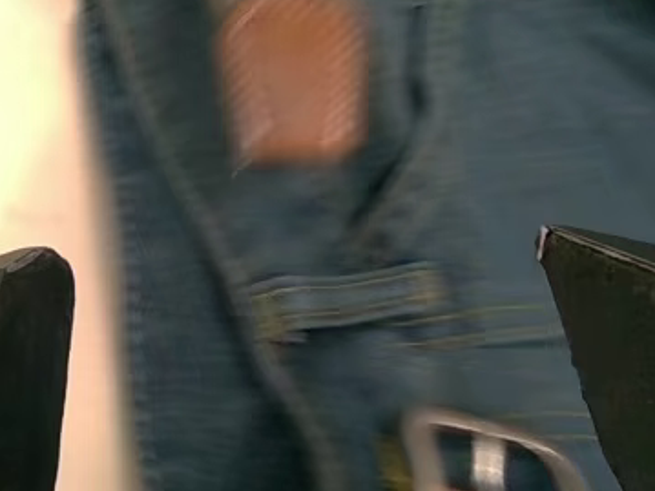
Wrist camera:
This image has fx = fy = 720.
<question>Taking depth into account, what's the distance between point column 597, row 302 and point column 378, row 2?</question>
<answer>189mm</answer>
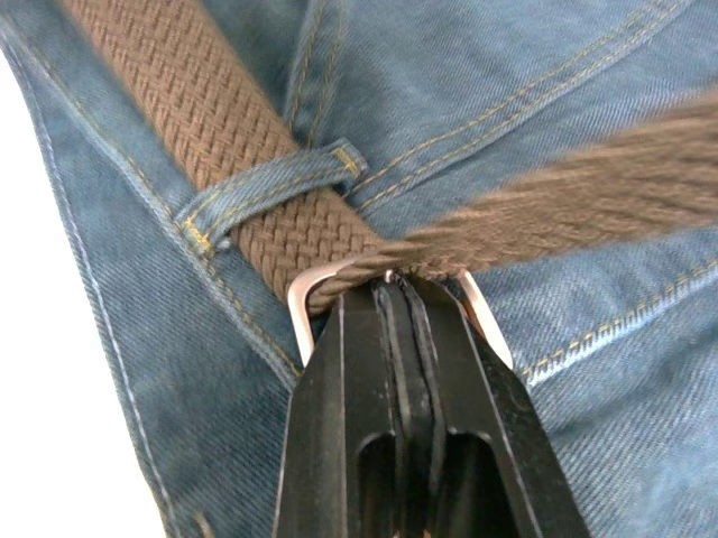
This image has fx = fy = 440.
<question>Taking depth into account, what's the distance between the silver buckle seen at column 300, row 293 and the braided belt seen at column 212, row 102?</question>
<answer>58mm</answer>
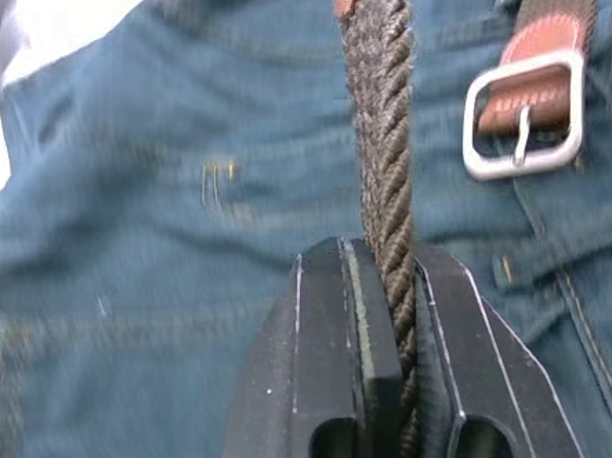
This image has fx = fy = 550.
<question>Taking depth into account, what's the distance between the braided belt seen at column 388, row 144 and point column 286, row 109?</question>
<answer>216mm</answer>
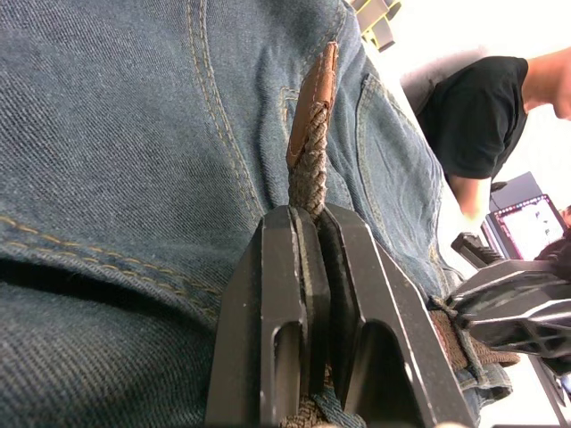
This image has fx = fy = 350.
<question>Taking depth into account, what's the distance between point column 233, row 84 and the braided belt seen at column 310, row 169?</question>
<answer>94mm</answer>
